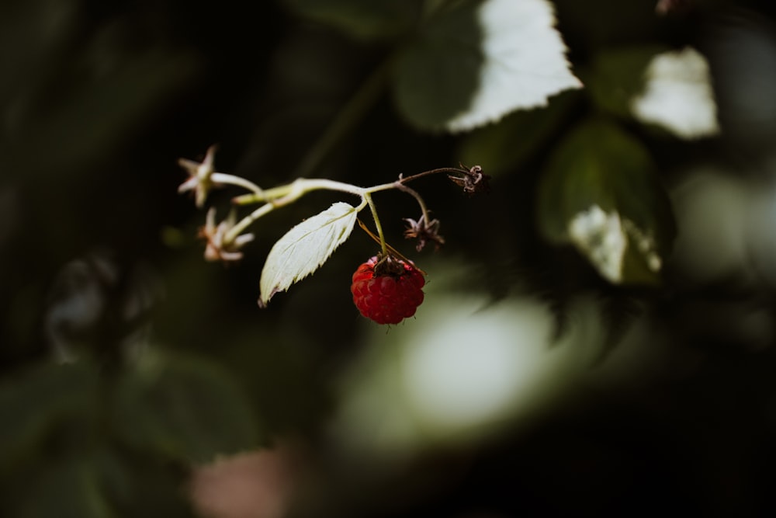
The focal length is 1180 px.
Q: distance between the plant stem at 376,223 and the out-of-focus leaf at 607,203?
Approx. 0.068m.
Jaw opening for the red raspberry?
Approx. 0.013m.
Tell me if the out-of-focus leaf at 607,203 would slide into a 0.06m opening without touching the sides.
Yes.
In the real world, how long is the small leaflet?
Approx. 0.024m.
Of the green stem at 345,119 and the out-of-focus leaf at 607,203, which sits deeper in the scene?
The green stem.
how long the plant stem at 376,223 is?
Approx. 0.011m.
